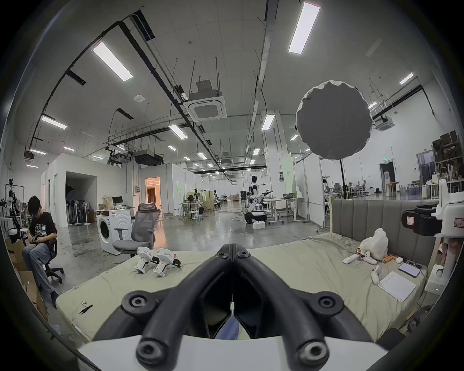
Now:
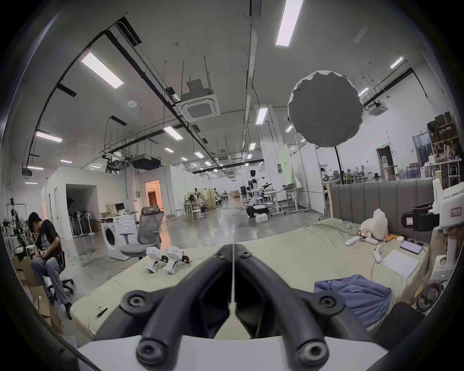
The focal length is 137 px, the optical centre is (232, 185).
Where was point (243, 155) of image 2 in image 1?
[246, 160]
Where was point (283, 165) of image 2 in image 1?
[285, 173]
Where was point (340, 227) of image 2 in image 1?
[338, 243]
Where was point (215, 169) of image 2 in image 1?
[217, 172]
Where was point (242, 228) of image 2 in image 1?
[239, 234]
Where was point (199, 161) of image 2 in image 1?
[201, 162]
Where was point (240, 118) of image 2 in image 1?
[246, 123]
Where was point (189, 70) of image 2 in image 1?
[199, 70]
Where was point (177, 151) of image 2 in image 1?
[180, 150]
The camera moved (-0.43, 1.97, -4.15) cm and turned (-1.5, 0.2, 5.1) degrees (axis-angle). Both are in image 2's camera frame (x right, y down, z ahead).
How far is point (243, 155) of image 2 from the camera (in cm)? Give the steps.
Match in image 1: (246, 160)
Lens distortion: small
Corrected for the turn = (246, 160) rotated by (1.5, -0.2, -5.1) degrees = (243, 155)
Shift in x = 243 - 243 = 0 px, too small to triangulate
Depth by eye ≈ 785.8 cm
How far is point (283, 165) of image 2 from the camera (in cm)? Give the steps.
Match in image 1: (285, 173)
Lens distortion: small
Corrected for the turn = (285, 173) rotated by (1.5, -0.2, -5.1) degrees = (283, 165)
Shift in x = 283 - 283 = 0 px, too small to triangulate
Depth by eye ≈ 454.6 cm
